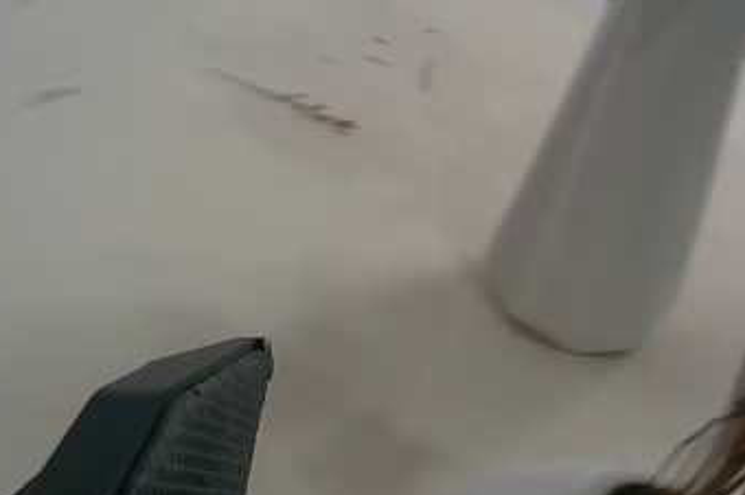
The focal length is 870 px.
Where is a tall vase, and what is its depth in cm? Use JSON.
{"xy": [592, 246], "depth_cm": 29.9}
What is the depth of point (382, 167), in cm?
39.6
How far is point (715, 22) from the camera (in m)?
0.270
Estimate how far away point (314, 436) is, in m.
0.251
